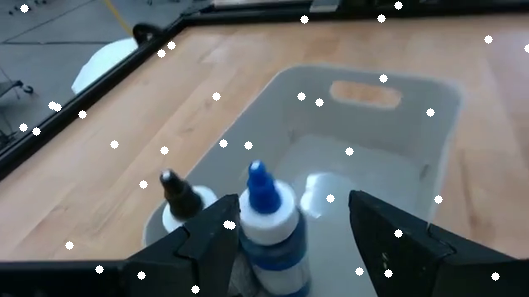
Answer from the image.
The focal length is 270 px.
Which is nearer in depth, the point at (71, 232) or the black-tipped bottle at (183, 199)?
the black-tipped bottle at (183, 199)
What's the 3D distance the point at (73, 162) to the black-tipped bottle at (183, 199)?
300 millimeters
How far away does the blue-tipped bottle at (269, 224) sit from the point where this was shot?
117 millimeters
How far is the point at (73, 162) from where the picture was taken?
337 millimeters
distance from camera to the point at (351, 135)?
271 millimeters
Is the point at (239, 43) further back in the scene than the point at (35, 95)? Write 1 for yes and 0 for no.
0
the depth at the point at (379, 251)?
83 millimeters
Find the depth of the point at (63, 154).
352 millimeters
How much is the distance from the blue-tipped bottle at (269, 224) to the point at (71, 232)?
241 millimeters
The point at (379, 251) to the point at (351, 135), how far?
200 millimeters
